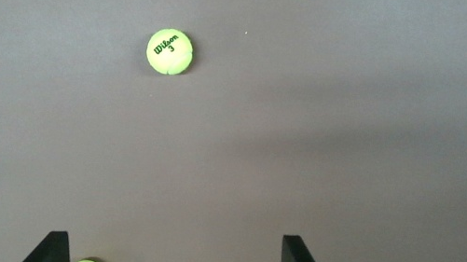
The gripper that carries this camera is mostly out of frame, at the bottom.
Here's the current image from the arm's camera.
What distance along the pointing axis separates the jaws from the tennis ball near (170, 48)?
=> approx. 14.5in
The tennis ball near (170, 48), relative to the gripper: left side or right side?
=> left
